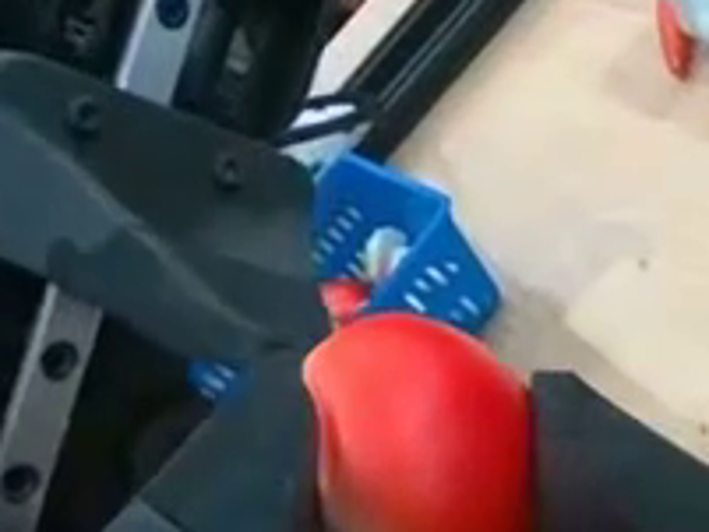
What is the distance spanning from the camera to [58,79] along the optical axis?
0.17 meters

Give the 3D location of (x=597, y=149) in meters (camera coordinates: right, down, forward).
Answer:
(0.107, -0.052, 0.505)

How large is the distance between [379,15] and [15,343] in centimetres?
59.7

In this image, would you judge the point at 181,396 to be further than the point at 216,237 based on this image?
Yes

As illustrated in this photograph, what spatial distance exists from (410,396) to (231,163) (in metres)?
0.09

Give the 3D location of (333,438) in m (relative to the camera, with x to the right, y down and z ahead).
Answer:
(-0.002, 0.014, 0.092)

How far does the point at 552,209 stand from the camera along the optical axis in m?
0.50

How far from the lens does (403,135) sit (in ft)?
2.09

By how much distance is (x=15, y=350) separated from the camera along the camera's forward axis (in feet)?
0.60

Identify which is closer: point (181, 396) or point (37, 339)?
point (37, 339)

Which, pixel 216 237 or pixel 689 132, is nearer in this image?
pixel 216 237

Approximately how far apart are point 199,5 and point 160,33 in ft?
0.03

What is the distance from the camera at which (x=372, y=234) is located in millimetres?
546

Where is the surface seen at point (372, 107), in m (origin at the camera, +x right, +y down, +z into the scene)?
(0.010, -0.089, 0.638)

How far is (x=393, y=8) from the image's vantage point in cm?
73.0

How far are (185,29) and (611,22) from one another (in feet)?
1.32

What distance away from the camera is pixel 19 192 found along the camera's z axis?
6.20 inches

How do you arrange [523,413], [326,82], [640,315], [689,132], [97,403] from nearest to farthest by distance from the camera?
[523,413] → [97,403] → [640,315] → [689,132] → [326,82]

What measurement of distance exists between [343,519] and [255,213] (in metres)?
0.09

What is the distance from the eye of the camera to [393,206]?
0.52m

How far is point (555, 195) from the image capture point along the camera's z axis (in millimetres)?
507

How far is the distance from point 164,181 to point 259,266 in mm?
30

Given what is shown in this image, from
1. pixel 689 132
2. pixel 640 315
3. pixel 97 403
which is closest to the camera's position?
pixel 97 403
